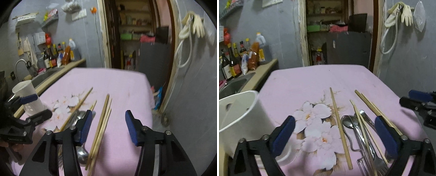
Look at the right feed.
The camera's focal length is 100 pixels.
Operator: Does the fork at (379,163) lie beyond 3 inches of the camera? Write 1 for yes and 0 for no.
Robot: 1
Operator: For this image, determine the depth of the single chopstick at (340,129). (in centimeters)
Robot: 18.6 centimeters
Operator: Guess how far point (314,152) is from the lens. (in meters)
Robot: 0.148 meters
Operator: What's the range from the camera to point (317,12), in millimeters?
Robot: 1489 millimeters
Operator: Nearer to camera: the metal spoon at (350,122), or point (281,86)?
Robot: the metal spoon at (350,122)
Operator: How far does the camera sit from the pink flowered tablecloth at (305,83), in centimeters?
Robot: 33.7 centimeters
